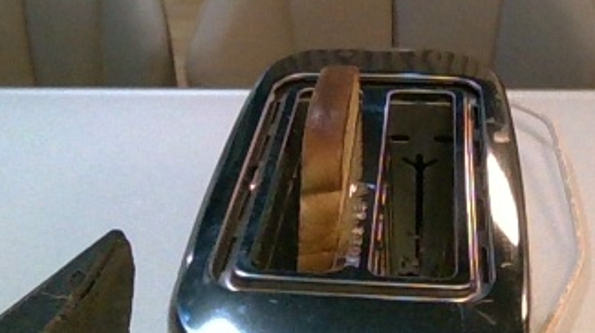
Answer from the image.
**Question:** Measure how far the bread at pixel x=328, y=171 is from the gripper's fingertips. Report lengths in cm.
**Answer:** 22.5 cm from the fingertips.

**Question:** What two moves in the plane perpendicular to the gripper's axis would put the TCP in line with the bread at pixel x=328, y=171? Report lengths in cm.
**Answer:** Go 2.8 cm to the left and 12.0 cm down.

